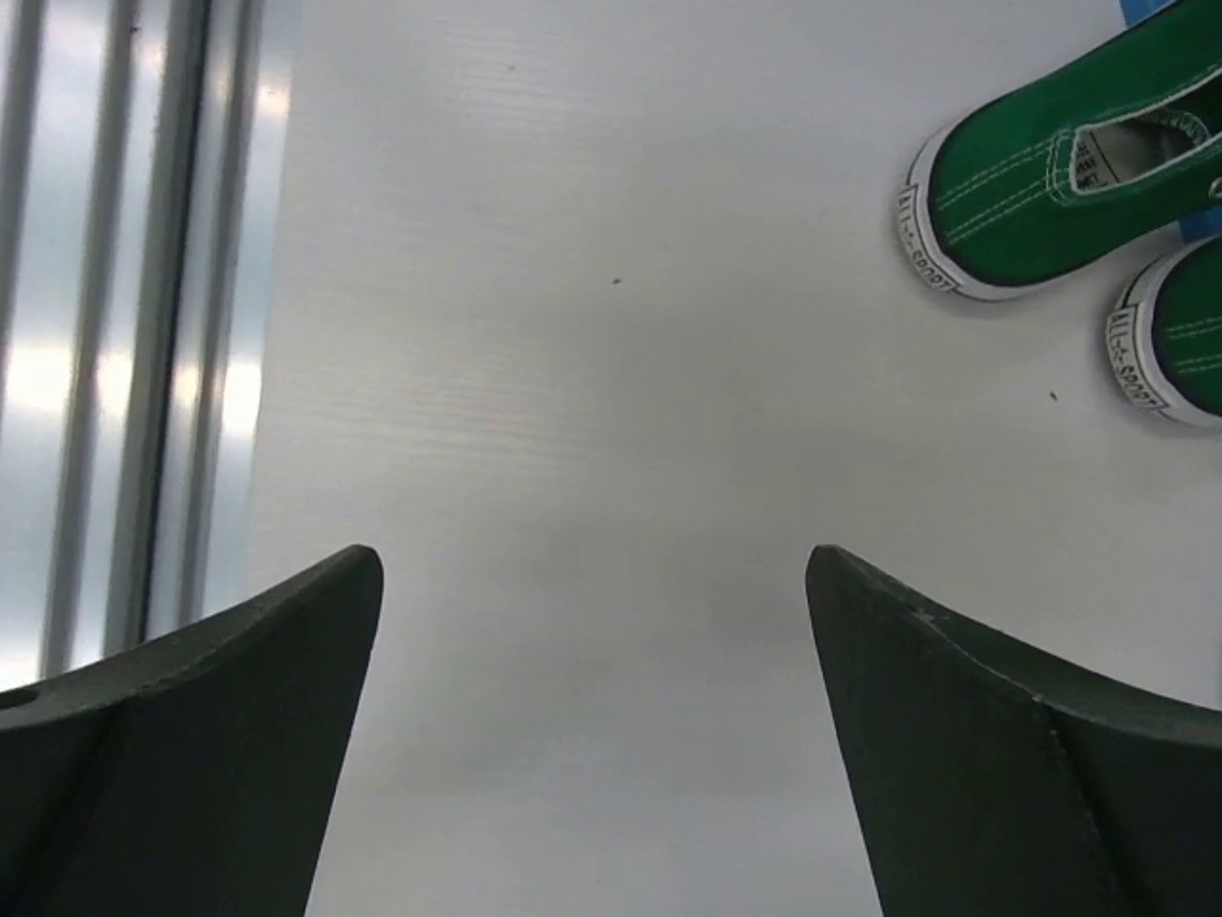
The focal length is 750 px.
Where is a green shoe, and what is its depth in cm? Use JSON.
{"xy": [1083, 161], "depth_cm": 22.2}
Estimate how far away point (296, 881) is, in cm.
10.8
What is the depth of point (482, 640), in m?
0.256
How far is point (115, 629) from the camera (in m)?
0.243
